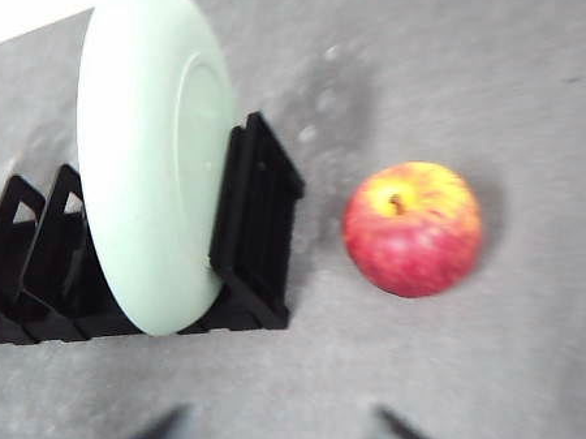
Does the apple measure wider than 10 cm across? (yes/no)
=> no
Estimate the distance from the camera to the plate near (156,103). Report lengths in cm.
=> 26.2 cm.
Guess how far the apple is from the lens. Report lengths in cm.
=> It's 30.5 cm away.
